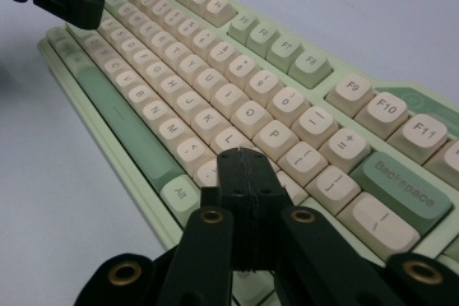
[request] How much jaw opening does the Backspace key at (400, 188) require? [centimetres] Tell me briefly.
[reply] 1.8 centimetres or so.
